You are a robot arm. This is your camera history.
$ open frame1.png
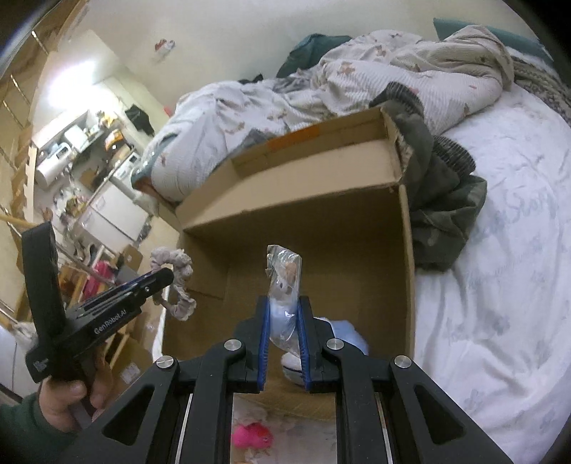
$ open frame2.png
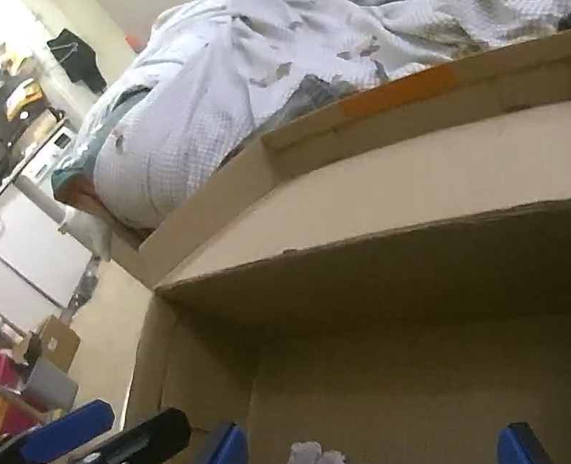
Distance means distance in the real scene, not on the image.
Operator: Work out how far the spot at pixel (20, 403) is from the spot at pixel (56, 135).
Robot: about 2119 mm
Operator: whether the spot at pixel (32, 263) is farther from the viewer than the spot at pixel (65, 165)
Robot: yes
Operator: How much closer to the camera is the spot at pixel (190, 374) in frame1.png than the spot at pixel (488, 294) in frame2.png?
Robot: 142 mm
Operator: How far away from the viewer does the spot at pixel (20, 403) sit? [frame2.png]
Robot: about 1333 mm
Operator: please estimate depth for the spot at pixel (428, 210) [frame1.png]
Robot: about 206 mm
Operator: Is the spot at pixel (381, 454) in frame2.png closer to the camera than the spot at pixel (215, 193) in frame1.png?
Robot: yes
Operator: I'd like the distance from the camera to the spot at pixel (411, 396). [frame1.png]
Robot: about 47 mm
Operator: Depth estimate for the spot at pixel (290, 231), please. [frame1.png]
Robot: about 262 mm
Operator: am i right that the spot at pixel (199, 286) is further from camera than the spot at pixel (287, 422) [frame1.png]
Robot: yes
